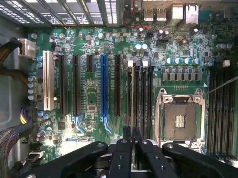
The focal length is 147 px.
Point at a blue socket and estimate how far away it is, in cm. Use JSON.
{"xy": [104, 85], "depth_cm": 21.3}
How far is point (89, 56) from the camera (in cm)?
20.9
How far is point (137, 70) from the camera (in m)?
0.210
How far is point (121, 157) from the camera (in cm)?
8.7
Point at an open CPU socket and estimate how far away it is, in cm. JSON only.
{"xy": [180, 118], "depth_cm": 22.3}
